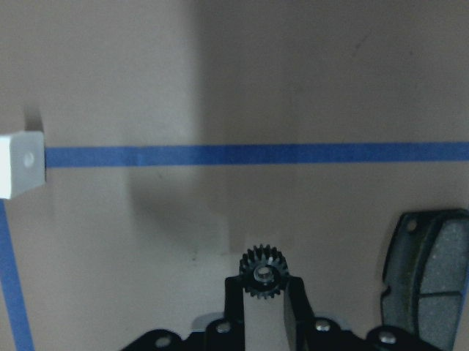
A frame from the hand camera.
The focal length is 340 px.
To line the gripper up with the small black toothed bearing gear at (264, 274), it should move zero millimetres right and fourteen millimetres up.
